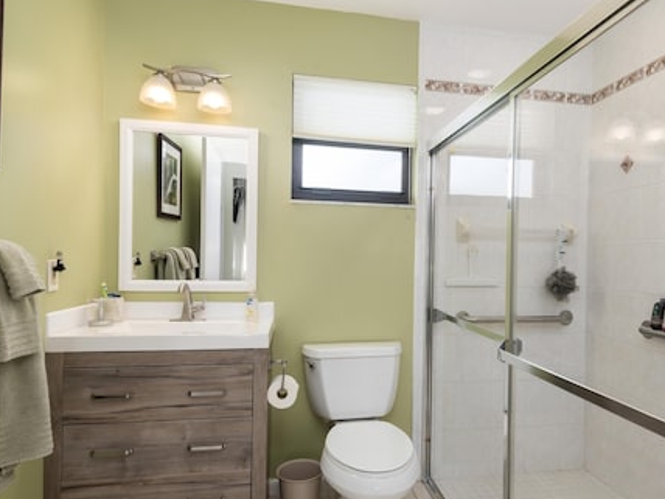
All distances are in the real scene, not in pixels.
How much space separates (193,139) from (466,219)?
1.37m

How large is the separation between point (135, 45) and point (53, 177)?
0.83 metres

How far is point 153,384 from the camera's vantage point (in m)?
1.67

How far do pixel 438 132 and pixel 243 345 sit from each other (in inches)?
54.5

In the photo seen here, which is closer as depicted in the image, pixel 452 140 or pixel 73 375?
pixel 73 375

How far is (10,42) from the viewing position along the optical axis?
150 centimetres

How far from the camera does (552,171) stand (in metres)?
1.88

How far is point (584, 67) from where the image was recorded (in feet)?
4.73

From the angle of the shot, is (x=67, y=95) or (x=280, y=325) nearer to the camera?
(x=67, y=95)

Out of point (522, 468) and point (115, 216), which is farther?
point (115, 216)

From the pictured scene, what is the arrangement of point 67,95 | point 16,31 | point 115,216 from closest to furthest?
point 16,31, point 67,95, point 115,216

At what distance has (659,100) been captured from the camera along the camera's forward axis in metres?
1.48

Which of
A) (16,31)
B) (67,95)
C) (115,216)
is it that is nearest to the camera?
(16,31)

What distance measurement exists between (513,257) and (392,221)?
80 centimetres

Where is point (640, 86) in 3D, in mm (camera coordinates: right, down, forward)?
(1152, -606, 1541)

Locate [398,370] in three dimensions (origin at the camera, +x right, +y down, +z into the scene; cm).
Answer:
(34, 61, 213)

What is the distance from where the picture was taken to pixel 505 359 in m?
1.51

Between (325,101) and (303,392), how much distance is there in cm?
147

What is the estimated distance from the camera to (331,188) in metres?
2.29

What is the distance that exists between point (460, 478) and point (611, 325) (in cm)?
104

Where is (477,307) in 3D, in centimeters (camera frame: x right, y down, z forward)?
(64, 25, 185)

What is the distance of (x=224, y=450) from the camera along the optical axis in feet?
5.51

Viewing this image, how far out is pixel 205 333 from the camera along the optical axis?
1.82 meters
